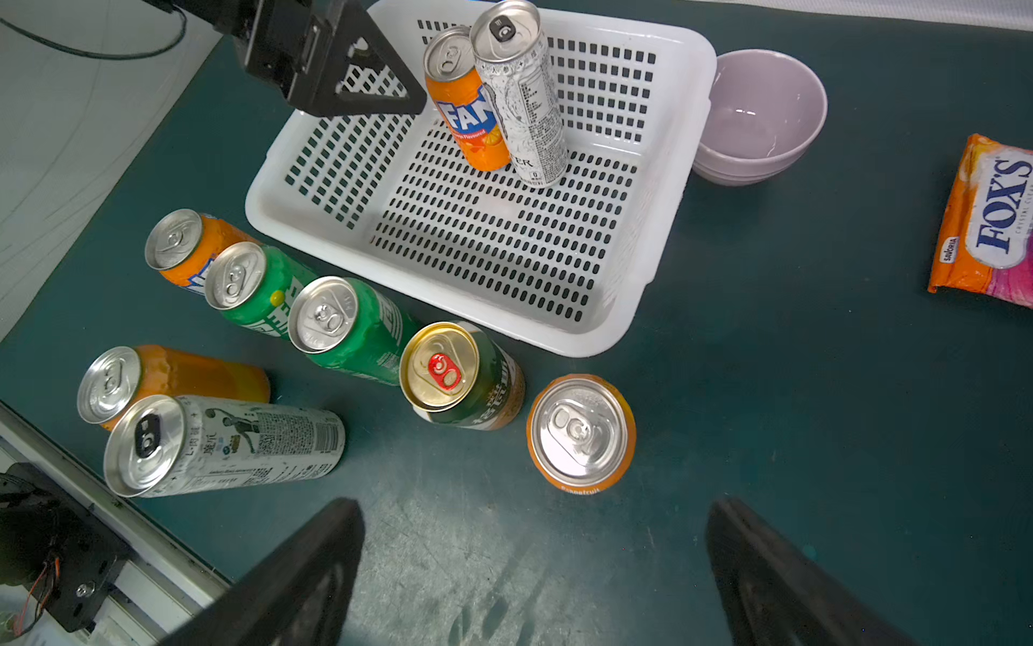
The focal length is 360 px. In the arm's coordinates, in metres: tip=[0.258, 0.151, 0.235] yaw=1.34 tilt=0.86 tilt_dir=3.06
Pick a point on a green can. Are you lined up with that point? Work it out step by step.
Green can: at (349, 328)
Spot straight below the gripper: (564, 496)
Offset right in the image ≈ -0.146 m
Offset up in the image ≈ 0.098 m
Image right, in the arm's axes = (cos(yaw), sin(yaw)) = (cos(1.34), sin(1.34)) = (0.229, 0.973)
Image up, in the arm's axes = (-sin(yaw), cos(yaw)) = (-0.973, 0.229)
Move = offset right · image right + offset up · image up = -0.146 · (0.229, 0.973) + 0.098 · (-0.973, 0.229) = (-0.129, -0.120) m
Target = tip + move = (0.258, 0.151) + (-0.129, -0.120) = (0.129, 0.031) m
Length of the move = √((-0.129)² + (-0.120)²) = 0.176 m
Lined up (within 0.02 m)? 0.176 ≥ 0.02, so no
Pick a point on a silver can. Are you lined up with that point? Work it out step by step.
Silver can: at (184, 445)
Spot straight below the gripper: (564, 496)
Offset right in the image ≈ -0.223 m
Offset up in the image ≈ 0.024 m
Image right, in the arm's axes = (cos(yaw), sin(yaw)) = (cos(1.34), sin(1.34)) = (0.229, 0.973)
Image up, in the arm's axes = (-sin(yaw), cos(yaw)) = (-0.973, 0.229)
Move = offset right · image right + offset up · image up = -0.223 · (0.229, 0.973) + 0.024 · (-0.973, 0.229) = (-0.074, -0.211) m
Target = tip + move = (0.258, 0.151) + (-0.074, -0.211) = (0.184, -0.060) m
Length of the move = √((-0.074)² + (-0.211)²) = 0.224 m
Lined up (within 0.02 m)? 0.224 ≥ 0.02, so no
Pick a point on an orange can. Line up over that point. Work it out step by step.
Orange can: at (191, 236)
Spot straight below the gripper: (564, 496)
Offset right in the image ≈ -0.311 m
Offset up in the image ≈ 0.184 m
Image right, in the arm's axes = (cos(yaw), sin(yaw)) = (cos(1.34), sin(1.34)) = (0.229, 0.973)
Image up, in the arm's axes = (-sin(yaw), cos(yaw)) = (-0.973, 0.229)
Move = offset right · image right + offset up · image up = -0.311 · (0.229, 0.973) + 0.184 · (-0.973, 0.229) = (-0.250, -0.260) m
Target = tip + move = (0.258, 0.151) + (-0.250, -0.260) = (0.008, -0.109) m
Length of the move = √((-0.250)² + (-0.260)²) = 0.361 m
Lined up already (within 0.02 m)? 0.361 ≥ 0.02, so no
